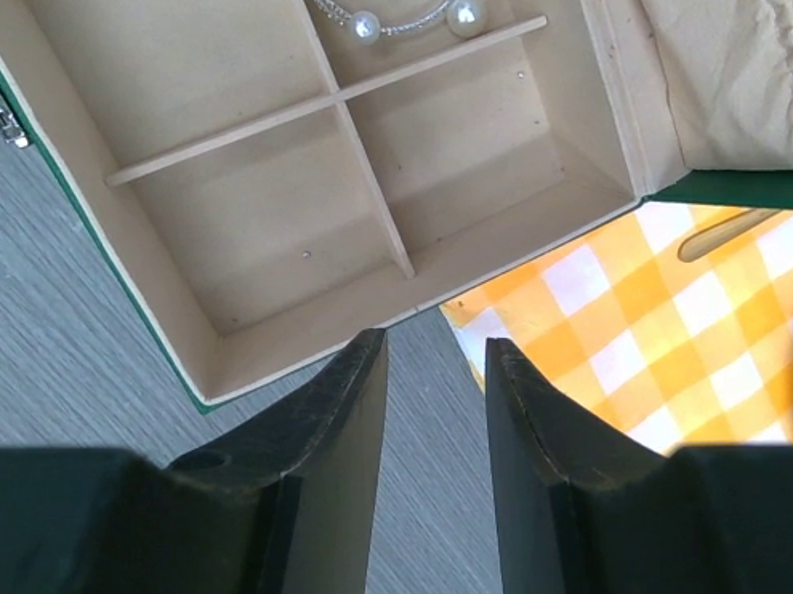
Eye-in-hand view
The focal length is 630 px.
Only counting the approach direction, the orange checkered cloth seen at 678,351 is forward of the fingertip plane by 9.0 cm.
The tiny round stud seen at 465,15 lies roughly 14.5 cm from the fingertips.
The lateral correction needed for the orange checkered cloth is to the right.
